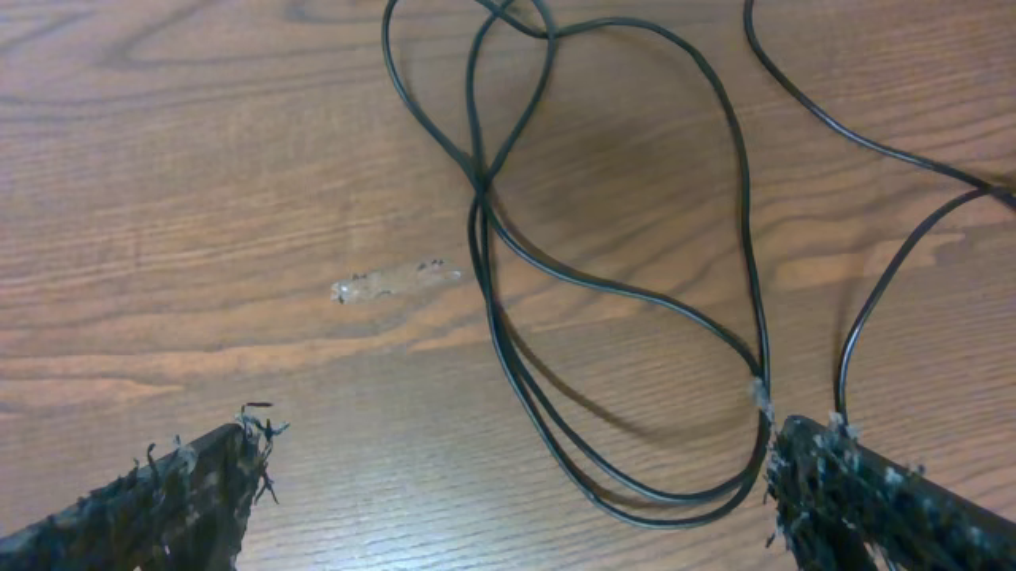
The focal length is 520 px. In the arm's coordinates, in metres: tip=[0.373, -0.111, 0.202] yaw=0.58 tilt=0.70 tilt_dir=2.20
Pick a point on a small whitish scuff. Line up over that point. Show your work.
Small whitish scuff: at (404, 278)
Spot straight below the gripper: (520, 439)
Gap right in the image ≈ -0.072 m
Gap up in the image ≈ 0.096 m
Image right, in the arm's axes = (cos(yaw), sin(yaw)) = (cos(0.58), sin(0.58)) = (0.836, 0.548)
Image up, in the arm's axes = (-sin(yaw), cos(yaw)) = (-0.548, 0.836)
Move = gap right × image right + gap up × image up = -0.072 × (0.836, 0.548) + 0.096 × (-0.548, 0.836) = (-0.113, 0.041) m
New position = tip + move = (0.373, -0.111) + (-0.113, 0.041) = (0.260, -0.070) m
Length of the move = √((-0.113)² + 0.041²) = 0.120 m
Lined up already (within 0.02 m)? 0.120 ≥ 0.02, so no
